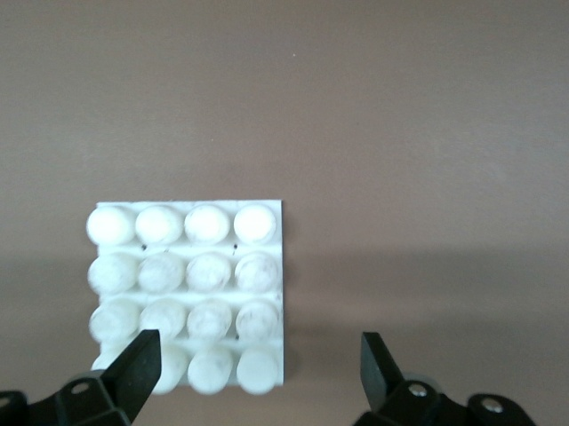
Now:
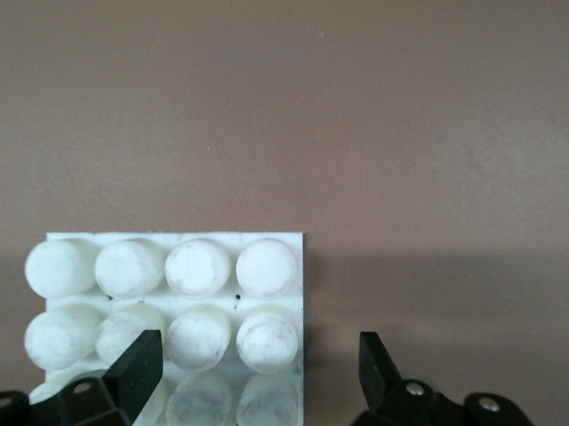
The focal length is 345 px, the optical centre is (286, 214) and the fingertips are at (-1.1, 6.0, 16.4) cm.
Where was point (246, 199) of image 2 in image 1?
[240, 176]
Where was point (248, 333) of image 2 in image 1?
[243, 267]
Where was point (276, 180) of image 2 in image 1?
[261, 162]
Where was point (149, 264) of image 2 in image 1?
[173, 222]
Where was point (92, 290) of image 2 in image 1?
[133, 240]
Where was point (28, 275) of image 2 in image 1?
[89, 230]
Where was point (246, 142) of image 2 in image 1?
[240, 135]
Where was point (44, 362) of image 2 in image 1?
[103, 289]
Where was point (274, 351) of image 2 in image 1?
[260, 280]
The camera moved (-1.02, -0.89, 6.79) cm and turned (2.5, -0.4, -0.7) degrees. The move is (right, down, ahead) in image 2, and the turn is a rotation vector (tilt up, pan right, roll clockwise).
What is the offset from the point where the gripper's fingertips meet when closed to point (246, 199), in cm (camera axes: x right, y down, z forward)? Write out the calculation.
In image 1: (240, 176)
Lens distortion: small
With the camera's turn undone = (240, 176) rotated by (-2.5, 0.4, 0.7) degrees = (243, 191)
Parallax in y = 191 - 199 = -8 px, too small to triangulate
Estimated depth ≈ 17.4 cm
Right of the camera = (x - centre x) · depth / focal length = (246 - 286) · 17.4 / 345 = -2.0 cm
Down from the camera = (y - centre y) · depth / focal length = (199 - 214) · 17.4 / 345 = -0.8 cm
From the fingertips = (right, down, depth) - fingertips = (-2.0, -0.8, 17.4) - (-1.1, 6.0, 16.4) = (-0.9, -6.8, 1.0) cm
Between the fingers? no
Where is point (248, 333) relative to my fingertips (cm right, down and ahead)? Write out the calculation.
In image 1: (243, 267)
Lens distortion: small
With the camera's turn undone = (243, 267) rotated by (-2.5, 0.4, 0.7) degrees = (244, 282)
Parallax in y = 282 - 333 = -51 px
Pixels from centre = 282 - 214 = 68 px
Depth = (focal length · move down - pixels from centre · move ahead) / parallax = (345 · (-0.89) - 68 · 6.79) / (-51) = (-307.05 - 461.72) / (-51) = -768.77 / (-51) = 15.1 cm
Right of the camera = (x - centre x) · depth / focal length = (248 - 286) · 15.1 / 345 = -1.7 cm
Down from the camera = (y - centre y) · depth / focal length = (333 - 214) · 15.1 / 345 = 5.2 cm
From the fingertips = (right, down, depth) - fingertips = (-1.7, 5.2, 15.1) - (-1.1, 6.0, 16.4) = (-0.6, -0.8, -1.3) cm
Between the fingers? yes
